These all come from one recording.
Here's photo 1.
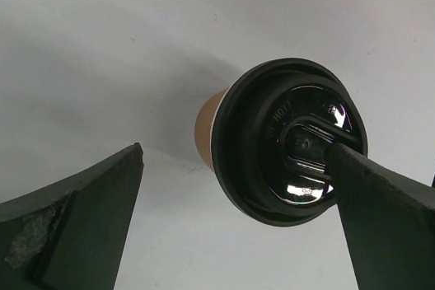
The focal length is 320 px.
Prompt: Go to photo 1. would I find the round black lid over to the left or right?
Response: right

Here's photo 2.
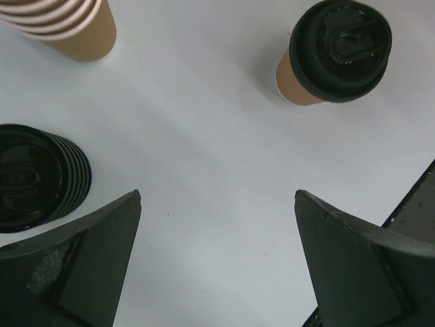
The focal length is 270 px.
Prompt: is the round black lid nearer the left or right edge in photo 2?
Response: right

